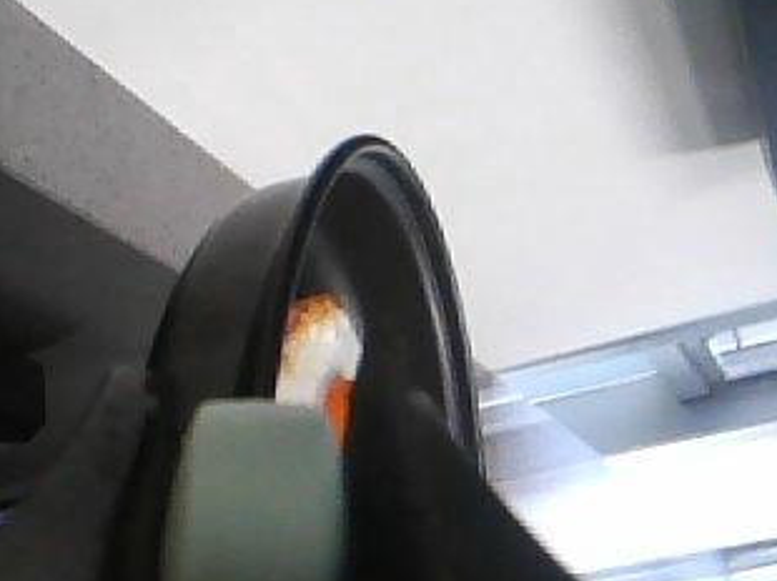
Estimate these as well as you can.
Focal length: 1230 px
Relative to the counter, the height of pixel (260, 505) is 0.244 m.
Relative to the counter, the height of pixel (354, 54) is 0.121 m.
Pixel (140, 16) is 0.040 m above the counter.
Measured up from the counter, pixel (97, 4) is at 0.028 m.
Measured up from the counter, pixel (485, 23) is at 0.193 m.
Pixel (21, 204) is 0.000 m above the counter.
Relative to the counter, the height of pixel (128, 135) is 0.000 m.
